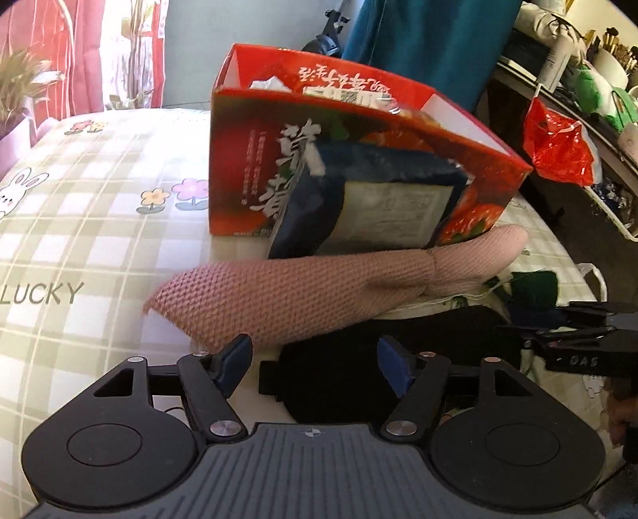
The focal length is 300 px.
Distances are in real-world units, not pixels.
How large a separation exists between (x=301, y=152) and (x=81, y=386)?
214 mm

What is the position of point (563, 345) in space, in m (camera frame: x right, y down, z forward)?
(0.173, 0.053, 0.147)

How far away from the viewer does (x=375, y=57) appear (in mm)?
419

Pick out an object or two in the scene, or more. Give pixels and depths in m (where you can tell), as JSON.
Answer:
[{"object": "dark blue packet", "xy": [359, 208], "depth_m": 0.182}, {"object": "red cardboard box", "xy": [359, 132], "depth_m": 0.188}, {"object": "checked tablecloth", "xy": [80, 224], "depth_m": 0.211}, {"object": "red plastic bag", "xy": [558, 148]}, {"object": "pink glove", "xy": [303, 300], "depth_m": 0.177}]

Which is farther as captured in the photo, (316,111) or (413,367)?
(316,111)

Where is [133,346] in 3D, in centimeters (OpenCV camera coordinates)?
(-11.7, 5.0, 16.3)

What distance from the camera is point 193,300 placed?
15.7 centimetres

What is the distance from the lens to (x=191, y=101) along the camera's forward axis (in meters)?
1.61

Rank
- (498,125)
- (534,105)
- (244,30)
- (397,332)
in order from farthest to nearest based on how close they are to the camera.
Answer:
(244,30)
(498,125)
(534,105)
(397,332)

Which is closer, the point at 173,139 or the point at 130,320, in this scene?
the point at 130,320

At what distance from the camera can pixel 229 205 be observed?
0.22 m

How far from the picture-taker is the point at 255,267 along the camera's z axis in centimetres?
18.0

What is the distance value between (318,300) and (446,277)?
0.393 feet

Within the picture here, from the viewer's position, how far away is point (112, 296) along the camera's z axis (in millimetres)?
180

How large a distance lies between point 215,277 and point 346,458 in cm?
13.8

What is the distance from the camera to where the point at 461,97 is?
1.500 ft

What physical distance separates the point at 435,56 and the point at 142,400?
600 millimetres

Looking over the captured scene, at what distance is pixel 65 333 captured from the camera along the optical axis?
15.0 cm
